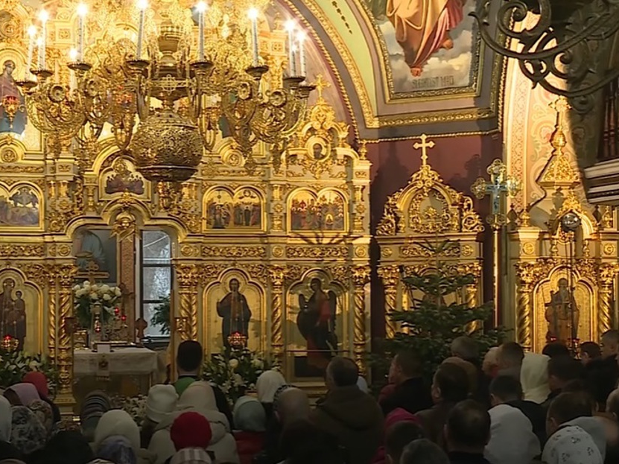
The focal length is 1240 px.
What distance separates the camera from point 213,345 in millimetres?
15755

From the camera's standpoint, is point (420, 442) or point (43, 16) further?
point (43, 16)

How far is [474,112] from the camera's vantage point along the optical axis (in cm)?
1570

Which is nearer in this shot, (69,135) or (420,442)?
(420,442)

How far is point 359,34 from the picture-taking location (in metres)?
16.6

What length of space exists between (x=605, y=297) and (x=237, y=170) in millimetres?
4819

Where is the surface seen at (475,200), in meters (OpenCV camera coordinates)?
(2.09, -0.39, 15.69)

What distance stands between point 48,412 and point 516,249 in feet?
29.4

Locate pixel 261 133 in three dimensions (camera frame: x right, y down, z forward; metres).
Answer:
(-0.43, -0.86, 10.90)

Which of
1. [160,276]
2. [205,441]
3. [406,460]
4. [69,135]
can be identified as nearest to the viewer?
[406,460]

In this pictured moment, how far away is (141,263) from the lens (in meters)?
20.1

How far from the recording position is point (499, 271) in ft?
50.4

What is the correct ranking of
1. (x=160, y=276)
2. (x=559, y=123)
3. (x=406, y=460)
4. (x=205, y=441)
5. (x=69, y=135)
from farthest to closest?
(x=160, y=276) > (x=559, y=123) > (x=69, y=135) > (x=205, y=441) > (x=406, y=460)

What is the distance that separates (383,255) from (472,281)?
2.16 metres

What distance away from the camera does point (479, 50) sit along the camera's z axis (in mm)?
15452

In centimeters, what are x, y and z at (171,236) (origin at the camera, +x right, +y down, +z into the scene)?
(-175, 6, 1571)

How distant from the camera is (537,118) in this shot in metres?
15.1

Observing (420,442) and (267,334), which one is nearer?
(420,442)

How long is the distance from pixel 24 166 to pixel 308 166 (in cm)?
354

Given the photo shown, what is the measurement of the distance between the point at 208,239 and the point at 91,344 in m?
1.97

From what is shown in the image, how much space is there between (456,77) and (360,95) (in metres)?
1.47

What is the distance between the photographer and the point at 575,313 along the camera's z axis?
14.9 m

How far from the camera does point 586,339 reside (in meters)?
15.1
